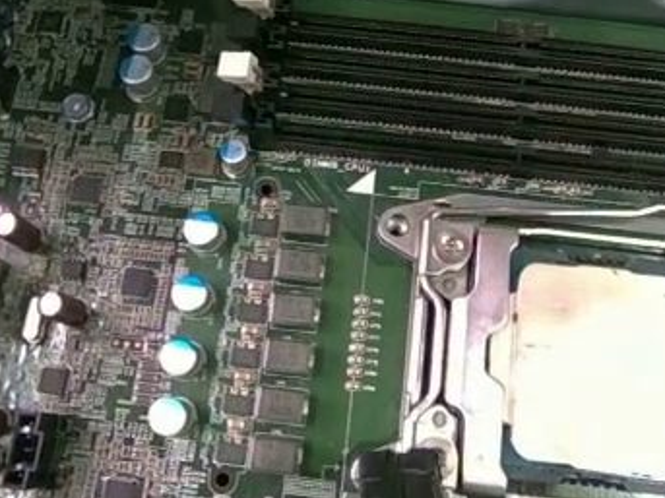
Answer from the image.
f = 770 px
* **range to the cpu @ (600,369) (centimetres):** 16.9
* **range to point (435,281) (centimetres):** 17.8
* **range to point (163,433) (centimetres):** 16.6
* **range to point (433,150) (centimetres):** 18.8
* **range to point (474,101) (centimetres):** 19.0
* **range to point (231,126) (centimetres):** 18.9
